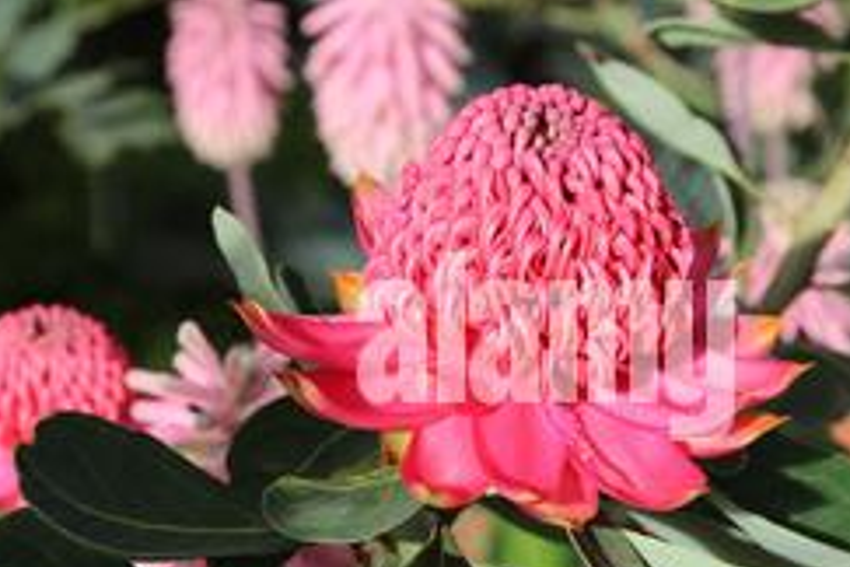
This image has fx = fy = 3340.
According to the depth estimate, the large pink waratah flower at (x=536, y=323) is 31.7in from the camera.
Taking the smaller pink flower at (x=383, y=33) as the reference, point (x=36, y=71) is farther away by 16.7in.
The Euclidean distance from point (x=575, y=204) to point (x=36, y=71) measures 28.6in.
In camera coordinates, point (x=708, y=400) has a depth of 32.1in.
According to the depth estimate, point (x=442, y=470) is 31.1in from the camera.
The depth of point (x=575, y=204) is 31.5in.
